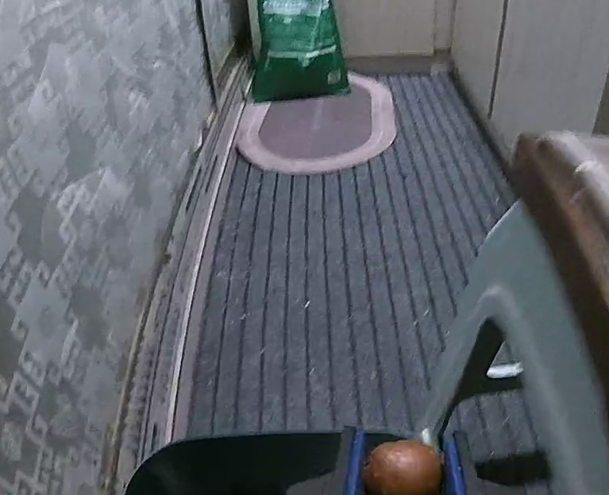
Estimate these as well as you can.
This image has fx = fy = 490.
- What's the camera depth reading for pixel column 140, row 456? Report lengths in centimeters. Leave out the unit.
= 49.4
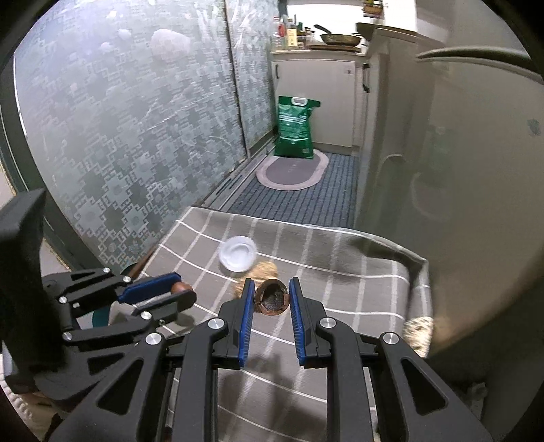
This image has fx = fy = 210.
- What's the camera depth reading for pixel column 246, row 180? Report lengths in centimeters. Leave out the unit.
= 113.2
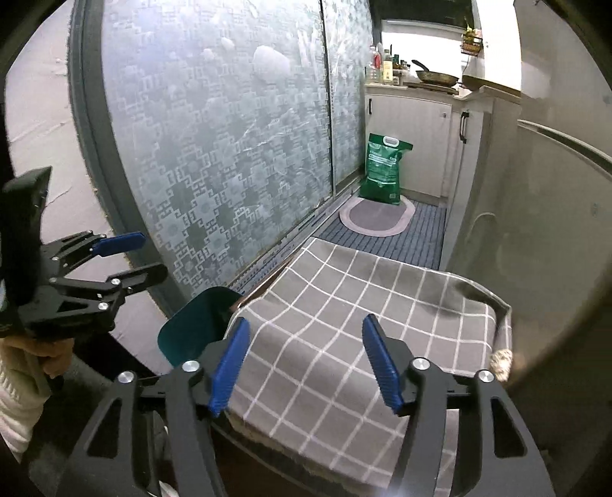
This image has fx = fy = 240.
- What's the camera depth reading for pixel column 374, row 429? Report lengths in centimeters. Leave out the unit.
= 15.4
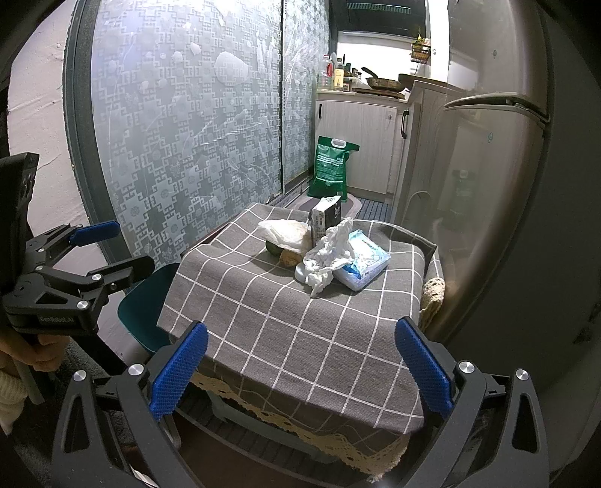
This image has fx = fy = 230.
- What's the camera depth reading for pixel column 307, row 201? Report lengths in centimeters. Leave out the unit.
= 146.5
